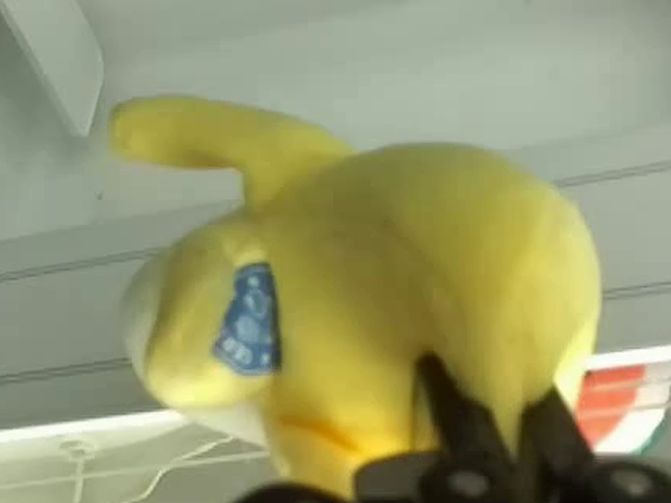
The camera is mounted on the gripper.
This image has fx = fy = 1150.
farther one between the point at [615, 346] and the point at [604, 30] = point at [604, 30]
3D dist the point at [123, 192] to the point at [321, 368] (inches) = 19.6
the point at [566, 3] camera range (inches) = 26.6
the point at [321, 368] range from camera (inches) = 6.9
